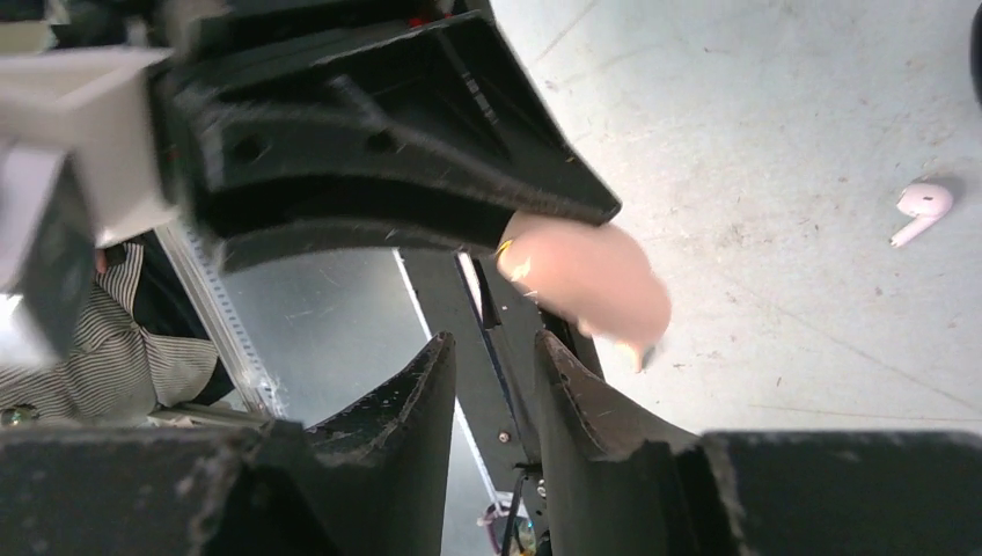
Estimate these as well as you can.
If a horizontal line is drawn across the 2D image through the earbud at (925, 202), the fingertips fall below it.
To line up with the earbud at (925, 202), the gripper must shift right.
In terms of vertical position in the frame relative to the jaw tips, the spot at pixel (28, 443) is further down.
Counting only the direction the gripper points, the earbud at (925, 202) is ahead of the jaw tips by 82 mm.
